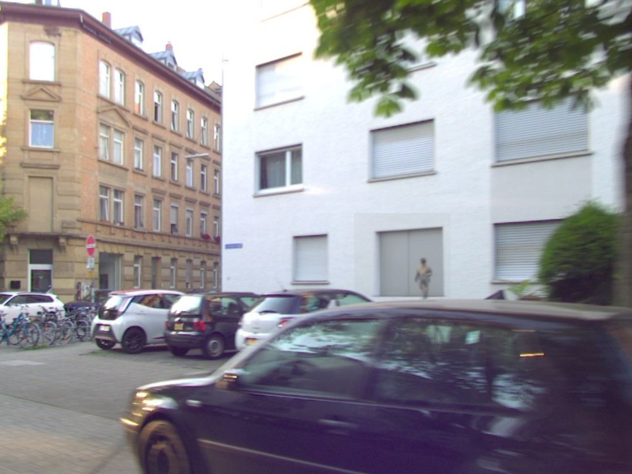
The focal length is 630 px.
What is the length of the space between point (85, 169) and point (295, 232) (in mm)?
17997

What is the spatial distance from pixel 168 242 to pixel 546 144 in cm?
2966

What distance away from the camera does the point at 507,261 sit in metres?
15.3

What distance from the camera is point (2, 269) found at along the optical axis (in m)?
30.4

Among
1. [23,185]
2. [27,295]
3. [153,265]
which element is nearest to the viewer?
[27,295]

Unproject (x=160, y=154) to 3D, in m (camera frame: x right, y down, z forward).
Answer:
(-10.04, -5.11, 40.10)

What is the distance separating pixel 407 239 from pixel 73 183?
69.3 ft

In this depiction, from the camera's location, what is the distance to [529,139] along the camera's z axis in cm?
1517

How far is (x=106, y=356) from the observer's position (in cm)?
1355

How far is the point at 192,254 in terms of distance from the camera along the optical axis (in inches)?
1717

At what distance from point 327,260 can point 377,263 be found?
1717 millimetres

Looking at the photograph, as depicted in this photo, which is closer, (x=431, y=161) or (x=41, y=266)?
(x=431, y=161)

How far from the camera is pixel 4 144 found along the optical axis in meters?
30.8

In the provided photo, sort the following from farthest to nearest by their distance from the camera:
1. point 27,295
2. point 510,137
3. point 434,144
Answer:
point 27,295 → point 434,144 → point 510,137

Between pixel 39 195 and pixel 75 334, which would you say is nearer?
pixel 75 334

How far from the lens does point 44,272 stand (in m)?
31.3

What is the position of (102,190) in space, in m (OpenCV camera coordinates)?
(-12.05, -2.57, 34.90)

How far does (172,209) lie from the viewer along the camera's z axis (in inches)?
1632

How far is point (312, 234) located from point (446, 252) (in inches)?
171

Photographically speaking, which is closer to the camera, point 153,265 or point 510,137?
point 510,137

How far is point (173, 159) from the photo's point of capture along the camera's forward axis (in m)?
42.2

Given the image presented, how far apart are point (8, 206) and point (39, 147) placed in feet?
14.4

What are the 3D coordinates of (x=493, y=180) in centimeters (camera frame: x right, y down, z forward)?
(423, -131, 1548)
